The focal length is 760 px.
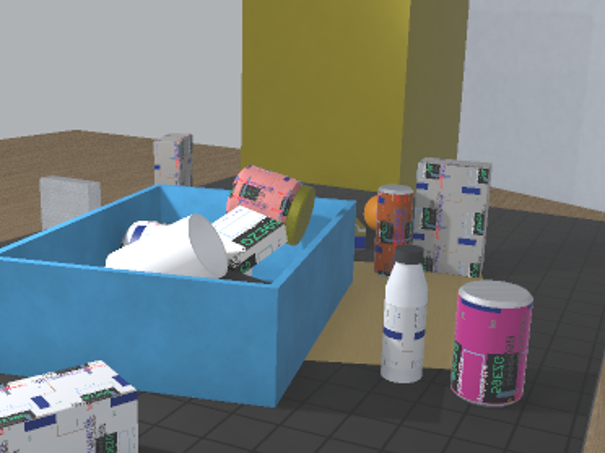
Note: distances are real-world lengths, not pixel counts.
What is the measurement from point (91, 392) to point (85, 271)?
0.173 metres

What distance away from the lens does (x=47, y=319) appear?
2.528 feet

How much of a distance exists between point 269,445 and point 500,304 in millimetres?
249

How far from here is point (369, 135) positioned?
2.284 m

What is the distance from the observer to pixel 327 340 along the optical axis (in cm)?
89.4

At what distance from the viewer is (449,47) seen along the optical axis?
2.569m

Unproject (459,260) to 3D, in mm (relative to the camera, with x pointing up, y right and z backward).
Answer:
(-52, 238, -1139)

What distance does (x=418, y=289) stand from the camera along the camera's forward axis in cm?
76.5

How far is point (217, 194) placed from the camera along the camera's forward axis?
111.9 cm

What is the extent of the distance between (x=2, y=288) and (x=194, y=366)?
205 millimetres

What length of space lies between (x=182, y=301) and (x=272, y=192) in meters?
0.271

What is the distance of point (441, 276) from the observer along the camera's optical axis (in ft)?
3.734

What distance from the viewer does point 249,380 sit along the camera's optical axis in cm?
73.3

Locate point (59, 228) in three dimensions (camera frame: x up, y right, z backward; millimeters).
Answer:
(-2, -272, -889)

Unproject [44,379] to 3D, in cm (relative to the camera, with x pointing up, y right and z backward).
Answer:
(-12.1, -20.2, -62.5)

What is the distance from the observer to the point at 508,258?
1242 mm
